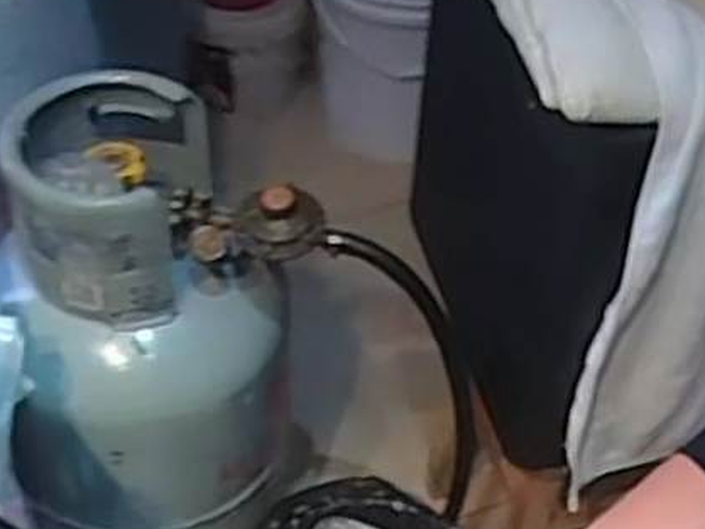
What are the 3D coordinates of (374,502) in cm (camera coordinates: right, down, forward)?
(2.5, 25.8, 123.5)

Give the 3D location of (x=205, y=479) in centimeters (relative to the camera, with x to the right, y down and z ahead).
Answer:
(-15.2, 22.4, 119.7)

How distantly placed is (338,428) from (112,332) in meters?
0.680

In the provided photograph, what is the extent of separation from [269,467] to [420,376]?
0.517 metres

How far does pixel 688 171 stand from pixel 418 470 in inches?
41.27

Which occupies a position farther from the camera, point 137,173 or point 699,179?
point 137,173

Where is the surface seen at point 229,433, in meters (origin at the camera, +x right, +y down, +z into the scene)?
(-0.124, 0.172, 1.165)

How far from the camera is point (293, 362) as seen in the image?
1671mm

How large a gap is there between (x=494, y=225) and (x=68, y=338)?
452mm

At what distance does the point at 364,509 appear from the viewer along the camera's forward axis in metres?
1.223

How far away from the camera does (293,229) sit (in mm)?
1033

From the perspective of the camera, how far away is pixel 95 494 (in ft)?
4.388

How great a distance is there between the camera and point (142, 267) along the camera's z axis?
3.417 ft

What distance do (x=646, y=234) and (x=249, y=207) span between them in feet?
1.208

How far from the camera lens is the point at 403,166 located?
6.347 feet

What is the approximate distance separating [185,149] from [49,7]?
0.628 feet

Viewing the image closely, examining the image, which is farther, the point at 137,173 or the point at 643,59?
the point at 137,173

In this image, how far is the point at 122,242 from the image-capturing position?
1007 millimetres

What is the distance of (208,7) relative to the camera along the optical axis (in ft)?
6.882

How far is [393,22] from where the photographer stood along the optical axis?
5.896 feet
